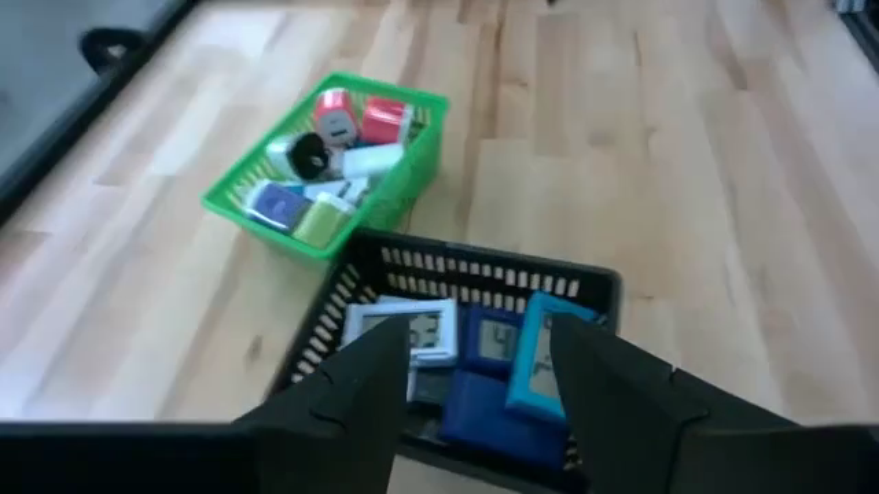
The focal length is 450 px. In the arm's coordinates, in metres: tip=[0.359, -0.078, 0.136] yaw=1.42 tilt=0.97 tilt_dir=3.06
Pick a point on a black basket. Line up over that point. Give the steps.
Black basket: pixel (389, 262)
Going straight down, the gripper lands at: (492, 441)
Error right in the picture ≈ -0.057 m
Error up in the picture ≈ 0.104 m
Picture right, in the arm's axes = (cos(yaw), sin(yaw)) = (cos(1.42), sin(1.42)) = (0.150, 0.989)
Picture up, in the arm's axes = (-sin(yaw), cos(yaw)) = (-0.989, 0.150)
Move = error right × picture right + error up × picture up = -0.057 × (0.150, 0.989) + 0.104 × (-0.989, 0.150) = (-0.111, -0.041) m
New position = tip + move = (0.359, -0.078) + (-0.111, -0.041) = (0.248, -0.119) m
Distance to move = √((-0.111)² + (-0.041)²) = 0.118 m
Lined up to begin with (within 0.02 m)? 0.118 ≥ 0.02, so no
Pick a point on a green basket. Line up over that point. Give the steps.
Green basket: pixel (389, 201)
Going straight down, the gripper lands at: (492, 441)
Error right in the picture ≈ -0.059 m
Error up in the picture ≈ 0.150 m
Picture right, in the arm's axes = (cos(yaw), sin(yaw)) = (cos(1.42), sin(1.42)) = (0.150, 0.989)
Picture up, in the arm's axes = (-sin(yaw), cos(yaw)) = (-0.989, 0.150)
Move = error right × picture right + error up × picture up = -0.059 × (0.150, 0.989) + 0.150 × (-0.989, 0.150) = (-0.157, -0.036) m
New position = tip + move = (0.359, -0.078) + (-0.157, -0.036) = (0.202, -0.114) m
Distance to move = √((-0.157)² + (-0.036)²) = 0.161 m
Lined up to begin with (within 0.02 m)? 0.161 ≥ 0.02, so no
